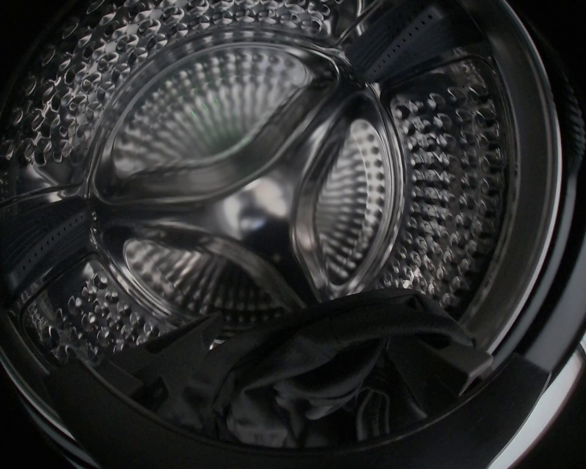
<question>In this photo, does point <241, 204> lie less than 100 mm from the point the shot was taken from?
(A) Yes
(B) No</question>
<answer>(B)</answer>
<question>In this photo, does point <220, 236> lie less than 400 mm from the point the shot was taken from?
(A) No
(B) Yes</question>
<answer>(B)</answer>
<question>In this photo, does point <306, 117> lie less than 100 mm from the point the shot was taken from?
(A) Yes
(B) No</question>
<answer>(B)</answer>
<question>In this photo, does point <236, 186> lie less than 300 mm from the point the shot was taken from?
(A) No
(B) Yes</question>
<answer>(B)</answer>
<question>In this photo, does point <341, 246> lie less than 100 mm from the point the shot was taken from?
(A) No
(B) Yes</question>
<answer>(A)</answer>
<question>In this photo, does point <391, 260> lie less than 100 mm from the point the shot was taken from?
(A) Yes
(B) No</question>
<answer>(B)</answer>
